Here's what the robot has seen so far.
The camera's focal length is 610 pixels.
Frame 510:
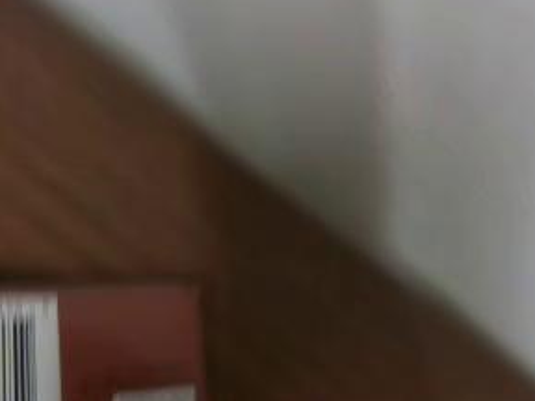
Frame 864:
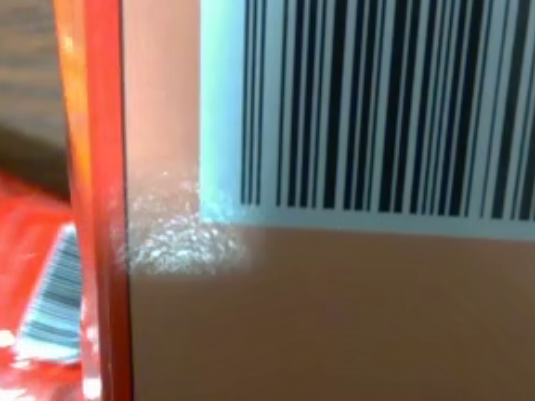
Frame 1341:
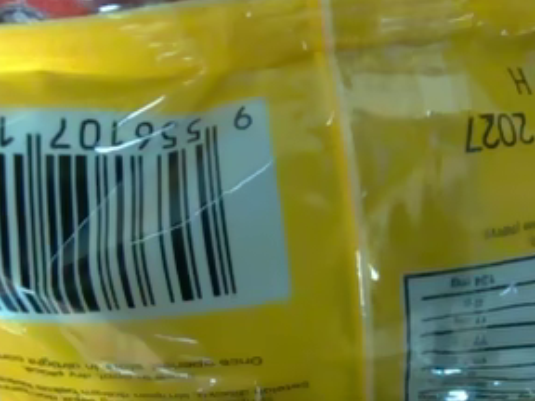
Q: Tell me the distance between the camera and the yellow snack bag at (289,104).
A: 2.7 in
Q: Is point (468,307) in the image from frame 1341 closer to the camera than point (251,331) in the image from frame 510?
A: yes
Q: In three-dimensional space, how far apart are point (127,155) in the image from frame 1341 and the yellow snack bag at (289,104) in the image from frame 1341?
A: 0.8 in
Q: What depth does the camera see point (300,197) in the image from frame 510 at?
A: 8.8 in
